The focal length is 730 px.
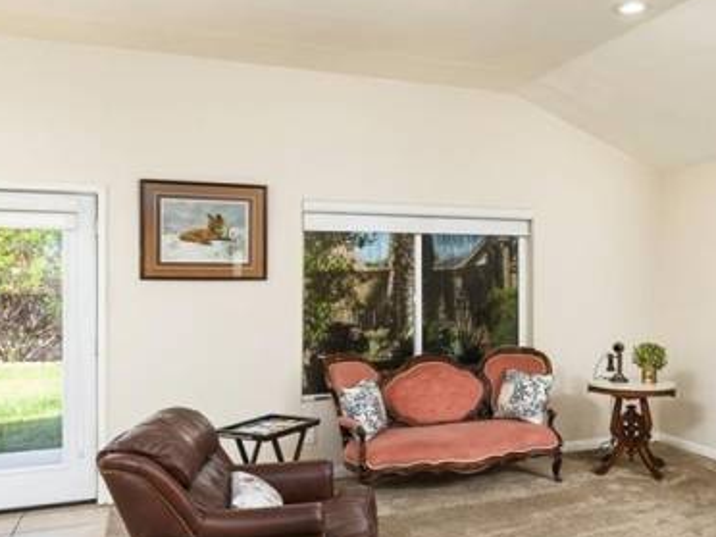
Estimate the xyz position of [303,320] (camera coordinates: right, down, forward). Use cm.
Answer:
(-38, 39, 556)

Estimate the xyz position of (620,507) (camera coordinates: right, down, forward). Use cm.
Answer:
(170, 154, 452)

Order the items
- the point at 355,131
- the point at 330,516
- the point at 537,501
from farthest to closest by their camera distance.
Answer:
the point at 355,131 → the point at 537,501 → the point at 330,516

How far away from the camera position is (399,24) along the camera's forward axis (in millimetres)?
4436

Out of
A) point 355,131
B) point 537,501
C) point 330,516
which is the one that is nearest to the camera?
point 330,516

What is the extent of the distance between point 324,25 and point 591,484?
3582 millimetres

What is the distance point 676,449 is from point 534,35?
3.68 m

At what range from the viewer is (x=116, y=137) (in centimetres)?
520

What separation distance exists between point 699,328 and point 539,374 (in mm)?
1474

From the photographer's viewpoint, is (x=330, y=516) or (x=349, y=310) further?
(x=349, y=310)

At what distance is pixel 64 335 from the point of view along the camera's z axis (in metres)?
5.17

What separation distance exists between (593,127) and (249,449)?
3.73 m

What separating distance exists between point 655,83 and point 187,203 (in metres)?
3.35

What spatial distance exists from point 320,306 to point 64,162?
196 centimetres

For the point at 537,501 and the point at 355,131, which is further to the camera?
the point at 355,131

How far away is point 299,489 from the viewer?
3.87 meters

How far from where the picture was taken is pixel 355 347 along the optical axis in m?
5.78

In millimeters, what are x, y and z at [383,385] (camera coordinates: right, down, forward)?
(216, 873, 5470)

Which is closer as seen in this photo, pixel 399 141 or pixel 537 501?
pixel 537 501

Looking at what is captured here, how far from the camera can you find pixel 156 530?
2.99 meters

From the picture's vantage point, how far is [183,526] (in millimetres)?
2978

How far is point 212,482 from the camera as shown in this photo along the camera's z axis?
345cm

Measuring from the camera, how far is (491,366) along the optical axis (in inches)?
223
